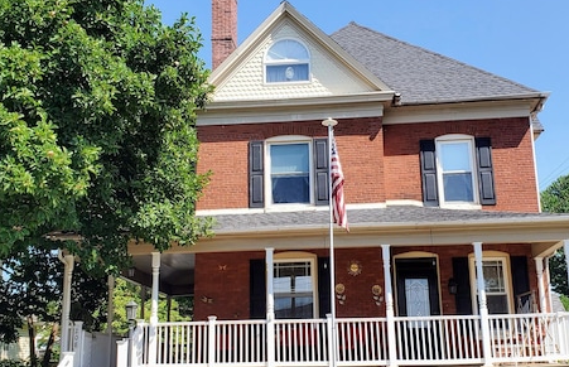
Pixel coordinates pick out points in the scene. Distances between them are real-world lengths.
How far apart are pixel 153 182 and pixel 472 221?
619 cm

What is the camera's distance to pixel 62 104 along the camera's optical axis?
32.1ft

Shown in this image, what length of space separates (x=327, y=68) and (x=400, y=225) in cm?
471

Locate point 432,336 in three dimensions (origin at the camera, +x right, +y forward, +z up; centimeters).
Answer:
(313, 1379, -324)

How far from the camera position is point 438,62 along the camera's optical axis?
17020 mm

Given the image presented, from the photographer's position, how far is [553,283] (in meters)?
38.3

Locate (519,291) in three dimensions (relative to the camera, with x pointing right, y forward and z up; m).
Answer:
(5.11, 14.26, -2.37)

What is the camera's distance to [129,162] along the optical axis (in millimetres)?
12041

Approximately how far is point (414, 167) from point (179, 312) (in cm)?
2364

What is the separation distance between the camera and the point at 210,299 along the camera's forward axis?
14.3m

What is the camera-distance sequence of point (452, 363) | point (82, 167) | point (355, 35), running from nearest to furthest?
point (82, 167), point (452, 363), point (355, 35)

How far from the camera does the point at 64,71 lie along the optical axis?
974 cm

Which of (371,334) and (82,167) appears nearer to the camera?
(82,167)

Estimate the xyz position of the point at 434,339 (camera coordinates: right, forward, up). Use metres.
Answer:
(2.84, 12.29, -2.96)

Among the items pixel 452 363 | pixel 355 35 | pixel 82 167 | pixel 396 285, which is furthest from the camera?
pixel 355 35

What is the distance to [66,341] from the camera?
12389mm

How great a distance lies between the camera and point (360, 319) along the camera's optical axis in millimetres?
12229

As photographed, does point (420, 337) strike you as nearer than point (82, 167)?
No

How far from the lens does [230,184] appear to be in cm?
1526

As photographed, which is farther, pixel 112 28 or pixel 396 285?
pixel 396 285

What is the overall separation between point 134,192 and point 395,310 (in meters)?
6.31

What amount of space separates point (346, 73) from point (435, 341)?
21.6 feet

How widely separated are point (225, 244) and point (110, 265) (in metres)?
2.69
